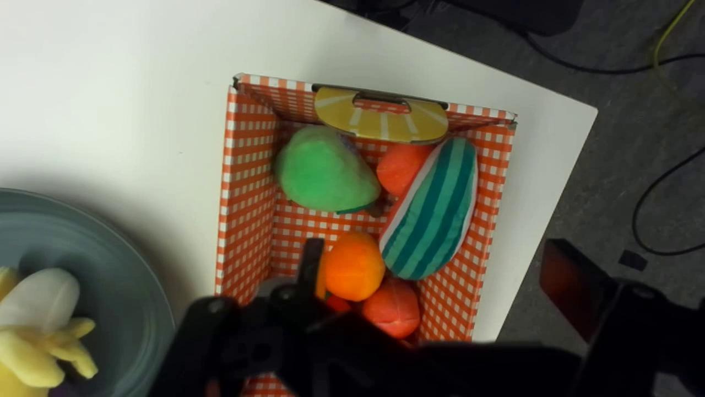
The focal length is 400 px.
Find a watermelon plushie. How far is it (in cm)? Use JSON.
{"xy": [434, 206], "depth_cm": 26.7}
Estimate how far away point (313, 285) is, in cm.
12.4
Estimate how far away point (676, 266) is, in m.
1.27
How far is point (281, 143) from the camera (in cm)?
33.7
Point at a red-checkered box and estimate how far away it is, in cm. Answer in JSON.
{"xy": [246, 187], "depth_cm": 27.8}
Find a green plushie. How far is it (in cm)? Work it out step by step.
Pixel: (325, 171)
Opposite edges: (293, 134), (351, 212)
Size in the image = sqrt((351 - 293)**2 + (212 - 134)**2) = 97 px
Physical size ~ 7.4 cm
Depth = focal length * physical size / size in the image = 400 * 7.4 / 97 = 30.5 cm
